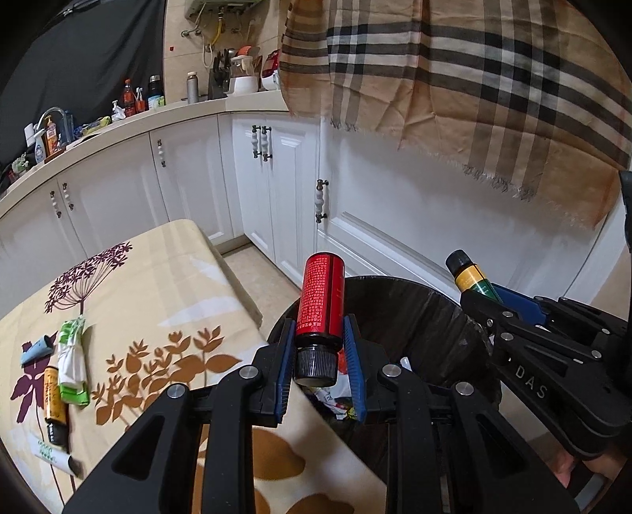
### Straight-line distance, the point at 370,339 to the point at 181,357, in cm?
Approx. 27.8 cm.

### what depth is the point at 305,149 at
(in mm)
Approx. 573 mm.

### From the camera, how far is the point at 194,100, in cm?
Approx. 99.5 cm.

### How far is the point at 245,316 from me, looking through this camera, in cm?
Approx. 18.4 cm.

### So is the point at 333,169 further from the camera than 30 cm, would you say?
Yes.

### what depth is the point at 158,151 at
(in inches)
Approx. 28.0 in.

